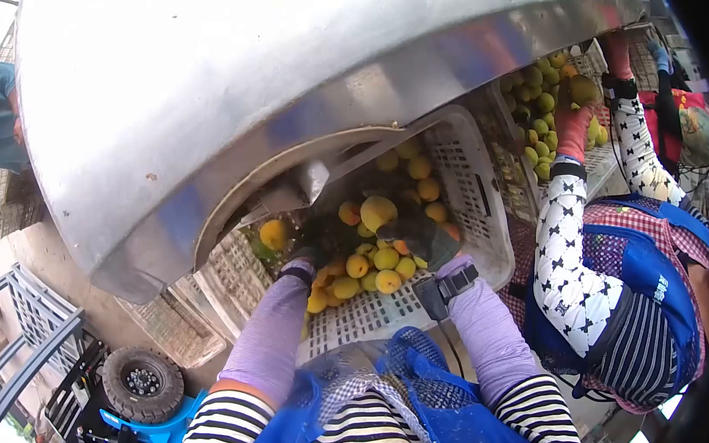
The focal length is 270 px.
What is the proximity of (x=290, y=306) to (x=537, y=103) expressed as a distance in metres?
0.87

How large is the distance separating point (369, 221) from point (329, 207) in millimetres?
290

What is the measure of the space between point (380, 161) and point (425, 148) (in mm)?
113

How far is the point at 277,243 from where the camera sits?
1.913ft

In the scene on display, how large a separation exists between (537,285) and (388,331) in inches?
11.31

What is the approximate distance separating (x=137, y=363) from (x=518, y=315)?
2373mm

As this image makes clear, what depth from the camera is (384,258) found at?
61.5cm

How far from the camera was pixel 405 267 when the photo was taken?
0.62 metres

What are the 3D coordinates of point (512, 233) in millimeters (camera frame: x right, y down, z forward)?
(409, 29, 602)

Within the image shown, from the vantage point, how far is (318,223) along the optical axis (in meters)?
0.66

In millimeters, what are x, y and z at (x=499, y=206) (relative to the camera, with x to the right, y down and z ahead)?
(264, -27, 435)

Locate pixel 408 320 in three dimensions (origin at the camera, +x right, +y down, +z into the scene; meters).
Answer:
(0.110, 0.191, 0.496)

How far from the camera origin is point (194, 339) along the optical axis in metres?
1.14

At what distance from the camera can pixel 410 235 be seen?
1.206 ft

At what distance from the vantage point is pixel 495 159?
0.53m

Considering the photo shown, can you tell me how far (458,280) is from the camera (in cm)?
36.9

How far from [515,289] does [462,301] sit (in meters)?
0.24

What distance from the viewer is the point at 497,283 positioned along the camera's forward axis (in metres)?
0.47
